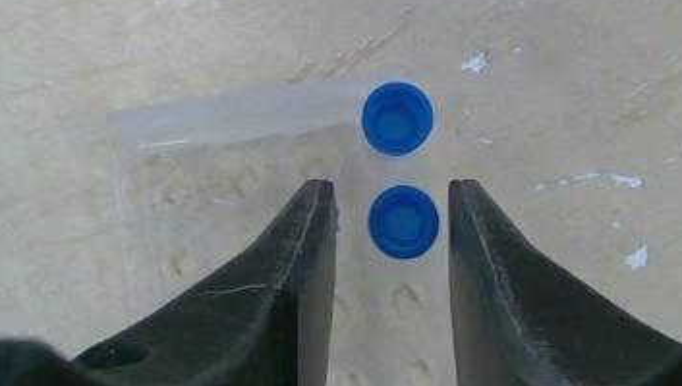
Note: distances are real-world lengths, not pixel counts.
<question>how far the spot at pixel (501, 365) from the spot at pixel (284, 49)</question>
<answer>Around 6.8 inches.</answer>
<question>does the spot at pixel (501, 365) sit further than 6.7 inches away from the lens</question>
<answer>Nope.</answer>
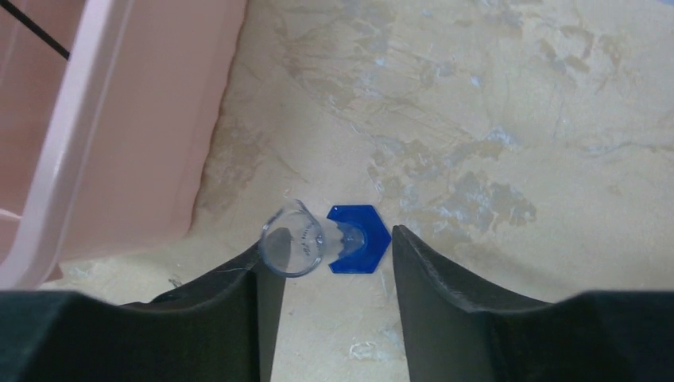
<question>how far the spot at pixel (183, 267) from the spot at pixel (0, 239)</question>
<answer>Around 4.4 inches.</answer>
<question>does the spot at pixel (443, 318) sit further than 2.2 inches away from the lens</question>
<answer>Yep.</answer>
